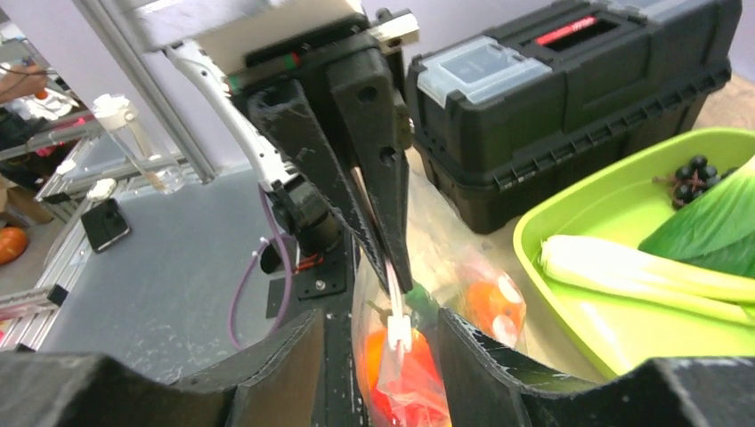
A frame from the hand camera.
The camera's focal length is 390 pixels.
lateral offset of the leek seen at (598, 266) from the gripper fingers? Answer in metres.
Right by 0.250 m.
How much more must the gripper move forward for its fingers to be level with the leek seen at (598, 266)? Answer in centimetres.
20.2 cm.
